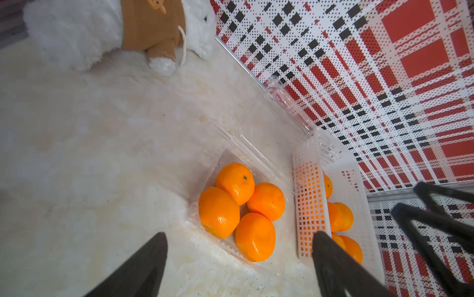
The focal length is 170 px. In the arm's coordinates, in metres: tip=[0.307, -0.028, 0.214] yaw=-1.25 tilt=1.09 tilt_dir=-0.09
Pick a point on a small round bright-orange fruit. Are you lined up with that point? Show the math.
Small round bright-orange fruit: at (219, 209)
Spot straight below the gripper: (153, 241)
Error right in the picture ≈ 0.070 m
Error up in the picture ≈ 0.038 m
Picture right, in the arm's axes = (cos(yaw), sin(yaw)) = (cos(-1.25), sin(-1.25)) = (0.315, -0.949)
Picture up, in the arm's axes = (-sin(yaw), cos(yaw)) = (0.949, 0.315)
Move = error right × picture right + error up × picture up = 0.070 × (0.315, -0.949) + 0.038 × (0.949, 0.315) = (0.058, -0.054) m
Goal = tip + move = (0.307, -0.028) + (0.058, -0.054) = (0.365, -0.082) m
Length of the move = √(0.058² + (-0.054)²) = 0.079 m
Lined up (within 0.02 m)? 0.079 ≥ 0.02, so no
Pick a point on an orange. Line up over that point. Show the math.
Orange: at (255, 235)
Spot straight below the gripper: (153, 241)
Error right in the picture ≈ 0.149 m
Error up in the picture ≈ 0.007 m
Picture right, in the arm's axes = (cos(yaw), sin(yaw)) = (cos(-1.25), sin(-1.25)) = (0.315, -0.949)
Picture up, in the arm's axes = (-sin(yaw), cos(yaw)) = (0.949, 0.315)
Move = error right × picture right + error up × picture up = 0.149 × (0.315, -0.949) + 0.007 × (0.949, 0.315) = (0.054, -0.139) m
Goal = tip + move = (0.307, -0.028) + (0.054, -0.139) = (0.361, -0.167) m
Length of the move = √(0.054² + (-0.139)²) = 0.149 m
Lined up before the move (within 0.02 m)? 0.149 ≥ 0.02, so no
